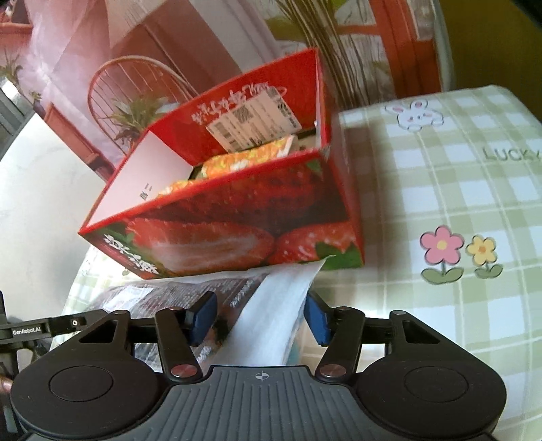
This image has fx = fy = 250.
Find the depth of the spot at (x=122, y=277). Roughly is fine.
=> 39 cm
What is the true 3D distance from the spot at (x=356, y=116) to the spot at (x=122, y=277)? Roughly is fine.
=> 47 cm
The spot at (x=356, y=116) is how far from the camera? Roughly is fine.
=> 34 cm
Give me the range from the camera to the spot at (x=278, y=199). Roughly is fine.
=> 15 cm
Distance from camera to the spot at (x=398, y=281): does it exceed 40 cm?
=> nope
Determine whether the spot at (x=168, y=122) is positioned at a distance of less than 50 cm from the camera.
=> yep
